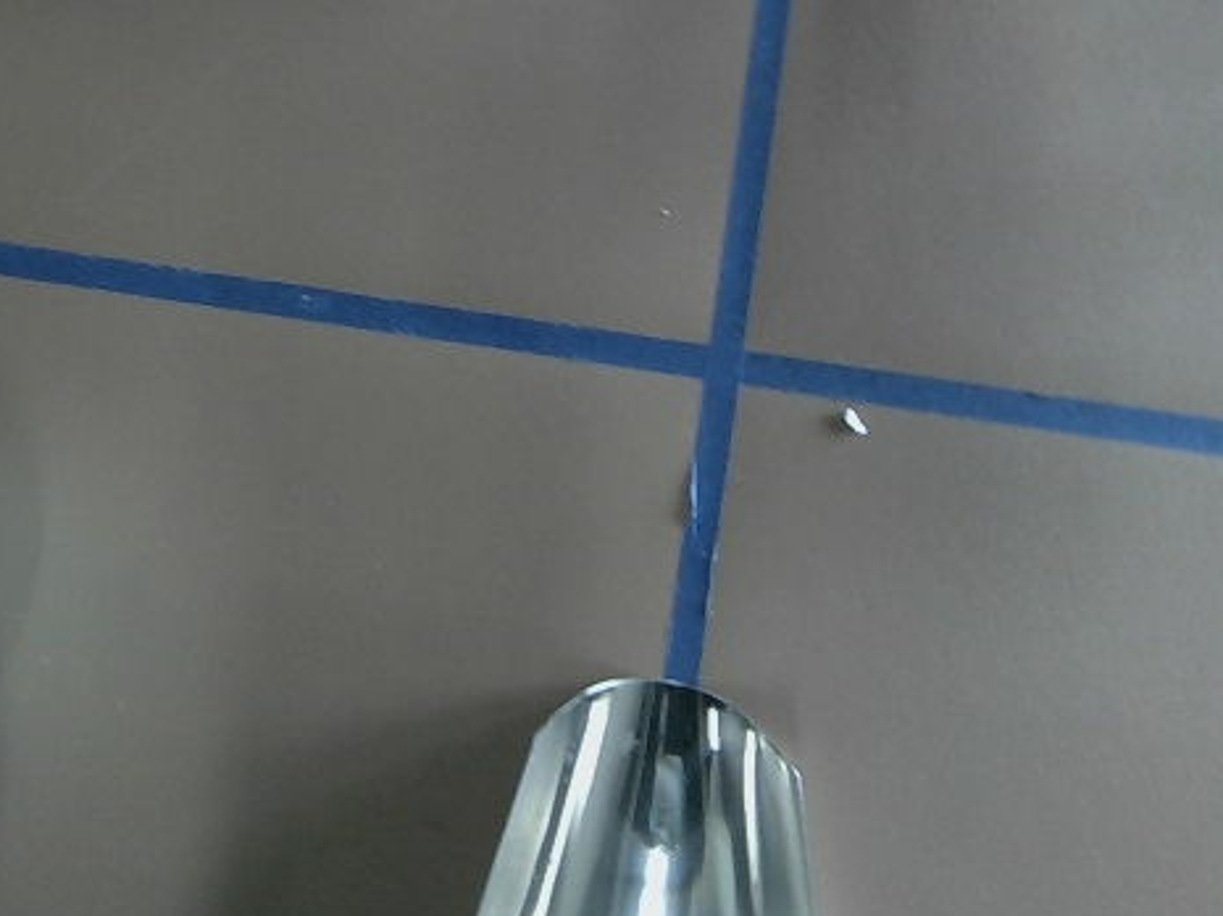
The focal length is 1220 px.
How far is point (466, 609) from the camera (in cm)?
34.6
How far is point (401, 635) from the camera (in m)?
0.347
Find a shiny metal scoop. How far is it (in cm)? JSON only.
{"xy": [656, 830], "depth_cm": 31.9}
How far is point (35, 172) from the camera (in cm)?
36.6
